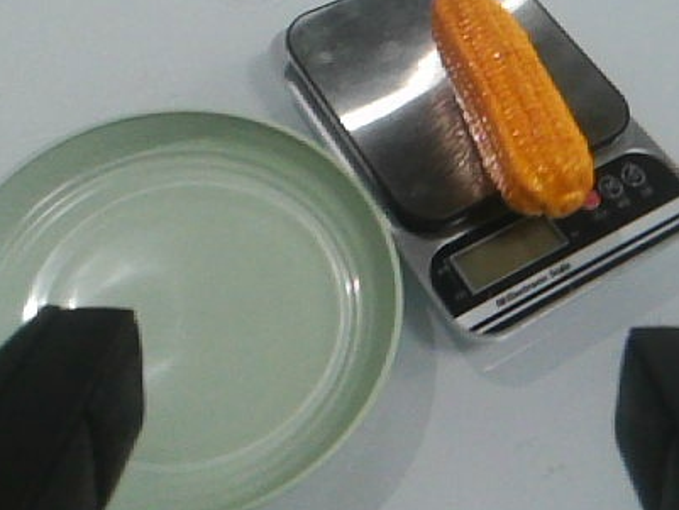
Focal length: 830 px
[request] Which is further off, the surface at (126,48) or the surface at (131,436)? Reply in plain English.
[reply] The surface at (126,48) is deeper.
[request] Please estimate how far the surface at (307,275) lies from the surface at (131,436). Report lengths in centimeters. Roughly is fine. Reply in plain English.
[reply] It's about 28 cm.
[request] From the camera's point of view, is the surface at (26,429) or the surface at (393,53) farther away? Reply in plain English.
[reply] The surface at (393,53).
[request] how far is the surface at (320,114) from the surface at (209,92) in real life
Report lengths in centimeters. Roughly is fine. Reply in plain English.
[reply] That's roughly 7 cm.
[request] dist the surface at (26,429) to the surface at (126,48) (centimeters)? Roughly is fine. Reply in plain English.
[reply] About 41 cm apart.
